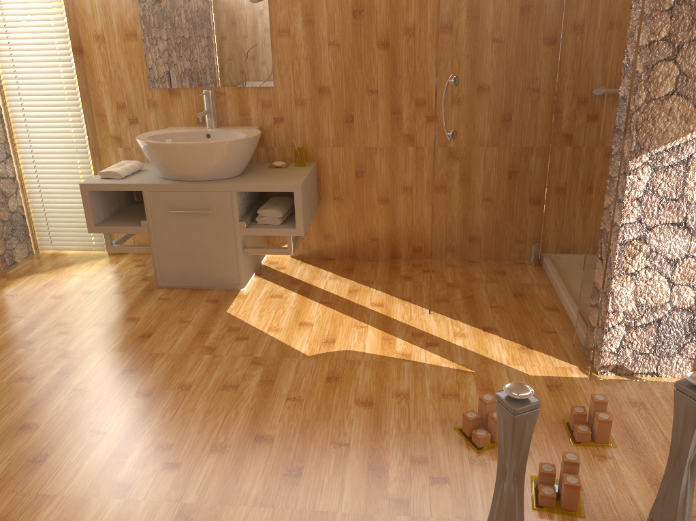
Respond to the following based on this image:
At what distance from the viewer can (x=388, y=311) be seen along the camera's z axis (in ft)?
9.48

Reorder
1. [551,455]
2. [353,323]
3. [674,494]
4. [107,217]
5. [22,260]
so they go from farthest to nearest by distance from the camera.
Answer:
1. [22,260]
2. [107,217]
3. [353,323]
4. [551,455]
5. [674,494]

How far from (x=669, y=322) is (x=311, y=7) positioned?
2.23 meters

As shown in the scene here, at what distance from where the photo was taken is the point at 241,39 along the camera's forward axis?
10.5 feet

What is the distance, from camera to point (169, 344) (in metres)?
2.64

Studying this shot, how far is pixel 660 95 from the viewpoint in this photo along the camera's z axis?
1.92 m

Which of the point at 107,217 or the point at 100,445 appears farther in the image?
the point at 107,217

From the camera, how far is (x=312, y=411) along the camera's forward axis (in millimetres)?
2155

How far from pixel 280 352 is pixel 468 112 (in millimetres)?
1309

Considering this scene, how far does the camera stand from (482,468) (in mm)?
1860

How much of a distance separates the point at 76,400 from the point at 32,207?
6.16ft

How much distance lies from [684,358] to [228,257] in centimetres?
209

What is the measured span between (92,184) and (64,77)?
773 millimetres

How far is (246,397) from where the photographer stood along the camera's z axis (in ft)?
7.36

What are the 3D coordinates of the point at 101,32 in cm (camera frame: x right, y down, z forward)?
(-133, -123, 325)

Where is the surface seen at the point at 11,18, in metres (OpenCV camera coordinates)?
(-1.83, -1.32, 3.28)

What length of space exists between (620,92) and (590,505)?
1.31 m

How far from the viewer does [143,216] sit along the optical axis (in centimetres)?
327

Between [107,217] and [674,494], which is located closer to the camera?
[674,494]

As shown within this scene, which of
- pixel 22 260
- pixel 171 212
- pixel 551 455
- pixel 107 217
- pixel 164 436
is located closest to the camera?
pixel 551 455

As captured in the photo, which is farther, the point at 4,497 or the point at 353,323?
the point at 353,323

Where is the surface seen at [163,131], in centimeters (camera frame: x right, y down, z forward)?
(-99, -69, 324)

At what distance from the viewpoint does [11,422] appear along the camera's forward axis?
2.13 meters
